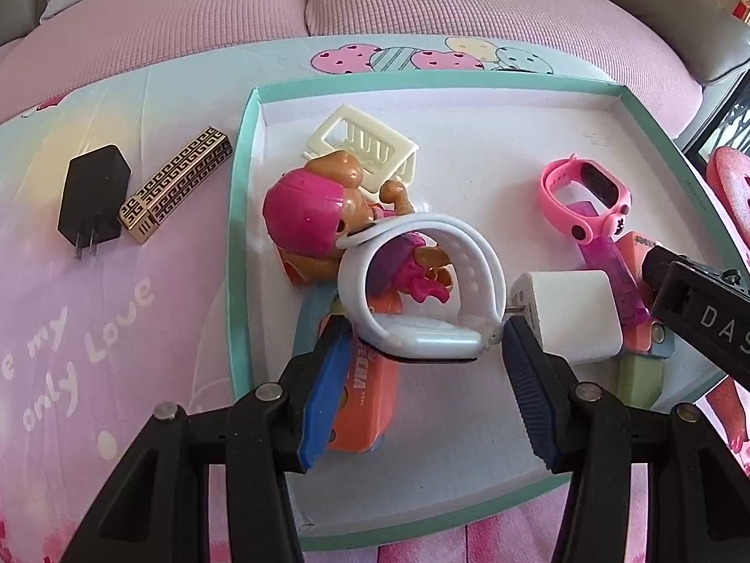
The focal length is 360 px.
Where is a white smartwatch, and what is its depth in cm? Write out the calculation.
Pixel: (408, 338)
Edge pixels: (419, 213), (424, 360)
Span in the image = sqrt((424 - 419)^2 + (360 - 213)^2) = 147 px
Actual span ≈ 4.4 cm
Distance from the camera = focal length * actual span / span in the image = 360 * 4.4 / 147 = 10.8 cm
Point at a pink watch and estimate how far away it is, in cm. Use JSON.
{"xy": [589, 175], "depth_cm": 20.1}
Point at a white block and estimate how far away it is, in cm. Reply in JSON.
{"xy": [570, 311], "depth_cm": 14.0}
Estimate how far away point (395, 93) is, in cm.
21.8
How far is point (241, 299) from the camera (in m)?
0.130
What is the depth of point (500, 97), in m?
0.242
